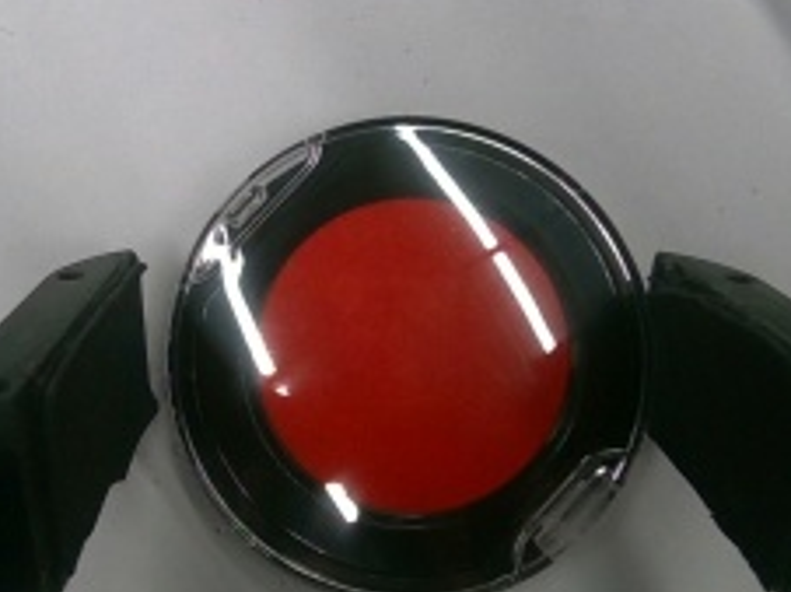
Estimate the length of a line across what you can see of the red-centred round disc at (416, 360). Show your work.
Real size ≈ 4.1 cm
Endpoints: (416, 197), (416, 516)
Apparent size = 516 - 197 = 319 px
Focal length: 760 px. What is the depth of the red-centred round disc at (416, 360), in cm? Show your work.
Distance from the camera = focal length · real size / apparent size = 760 · 4.1 / 319 = 9.8 cm
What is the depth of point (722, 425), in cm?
7.7
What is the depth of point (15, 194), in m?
0.107
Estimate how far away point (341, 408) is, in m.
0.097
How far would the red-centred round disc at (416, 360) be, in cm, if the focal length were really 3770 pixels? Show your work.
Distance from the camera = focal length · real size / apparent size = 3770 · 4.1 / 319 = 48.5 cm
